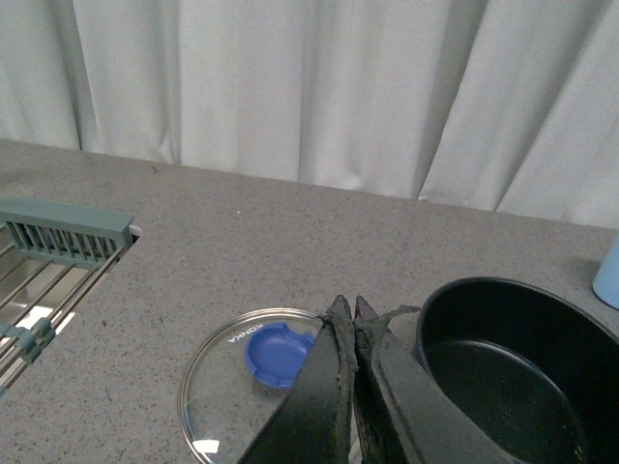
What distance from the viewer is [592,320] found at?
31.8cm

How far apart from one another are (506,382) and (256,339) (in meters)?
0.234

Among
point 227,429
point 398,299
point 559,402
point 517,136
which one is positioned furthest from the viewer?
point 517,136

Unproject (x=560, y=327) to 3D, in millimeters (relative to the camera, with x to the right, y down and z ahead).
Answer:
(222, 78, 338)

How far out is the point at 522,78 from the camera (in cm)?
50.3

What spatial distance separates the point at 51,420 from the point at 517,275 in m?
0.518

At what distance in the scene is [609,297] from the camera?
17.87 inches

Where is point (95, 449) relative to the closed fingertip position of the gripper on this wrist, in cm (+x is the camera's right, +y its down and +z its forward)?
(-17.0, 13.9, 18.4)

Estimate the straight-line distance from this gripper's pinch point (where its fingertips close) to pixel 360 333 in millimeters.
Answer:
19

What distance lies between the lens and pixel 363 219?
22.19 inches

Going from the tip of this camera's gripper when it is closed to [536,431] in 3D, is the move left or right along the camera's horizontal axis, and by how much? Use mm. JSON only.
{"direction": "right", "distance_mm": 181}

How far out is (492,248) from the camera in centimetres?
53.4

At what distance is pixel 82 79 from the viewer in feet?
2.022

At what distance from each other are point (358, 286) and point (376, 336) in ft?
1.229

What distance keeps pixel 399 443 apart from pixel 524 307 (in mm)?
341

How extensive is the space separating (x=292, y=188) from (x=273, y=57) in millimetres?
194

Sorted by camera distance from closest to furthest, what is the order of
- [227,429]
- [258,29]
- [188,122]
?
1. [227,429]
2. [258,29]
3. [188,122]

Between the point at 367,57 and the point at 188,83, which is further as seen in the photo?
the point at 188,83

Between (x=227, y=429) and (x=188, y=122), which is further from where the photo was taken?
(x=188, y=122)

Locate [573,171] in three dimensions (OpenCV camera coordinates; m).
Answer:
(0.378, -0.096, 0.547)

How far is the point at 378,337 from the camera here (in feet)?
0.266

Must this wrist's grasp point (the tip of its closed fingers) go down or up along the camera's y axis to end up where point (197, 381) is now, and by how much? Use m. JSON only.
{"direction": "down", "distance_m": 0.106}

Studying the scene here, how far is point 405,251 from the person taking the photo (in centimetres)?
51.3

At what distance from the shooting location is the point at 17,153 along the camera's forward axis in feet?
2.159

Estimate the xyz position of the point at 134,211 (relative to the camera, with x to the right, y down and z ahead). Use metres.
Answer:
(-0.246, -0.039, 0.543)

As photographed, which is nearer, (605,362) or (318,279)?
(605,362)

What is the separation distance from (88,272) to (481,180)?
0.592m
